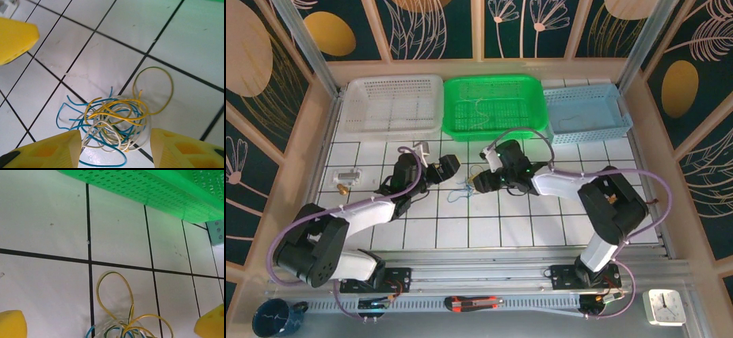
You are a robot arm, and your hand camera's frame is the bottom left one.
From the viewpoint of this photo, the point at (218, 281) is sixteen inches away.
The camera sees the point at (3, 207) at a depth of seven inches.
The distance from the camera to the point at (61, 272) comes out to eight inches.
Going straight from the point at (103, 280) to the point at (212, 288) covers ten inches.
The distance between the lens and the point at (103, 280) is nine inches.
Measured point to point, the point at (61, 272) and the point at (218, 281) are thirteen inches apart.
The picture puts the point at (91, 257) at a depth of nine inches.
The camera sees the point at (212, 288) at a depth of fifteen inches.
